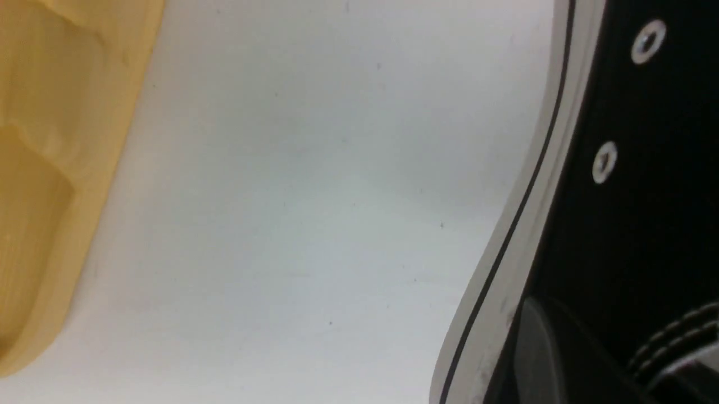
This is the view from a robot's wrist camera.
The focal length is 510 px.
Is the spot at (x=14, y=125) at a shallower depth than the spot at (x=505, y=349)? no
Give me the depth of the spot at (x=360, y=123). 24.9 cm
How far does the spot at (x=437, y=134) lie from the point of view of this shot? 25.4 cm
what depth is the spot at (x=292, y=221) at 25.1 cm
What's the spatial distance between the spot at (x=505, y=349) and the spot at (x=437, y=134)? 14.3 cm
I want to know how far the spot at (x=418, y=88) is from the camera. 24.9 cm
